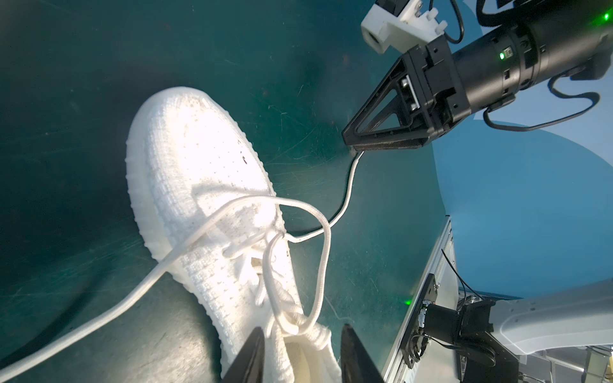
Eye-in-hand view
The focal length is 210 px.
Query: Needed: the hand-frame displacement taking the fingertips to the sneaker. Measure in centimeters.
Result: Reaching the sneaker means the fingers travel 6.1 cm to the left, 5.2 cm up and 6.1 cm forward.
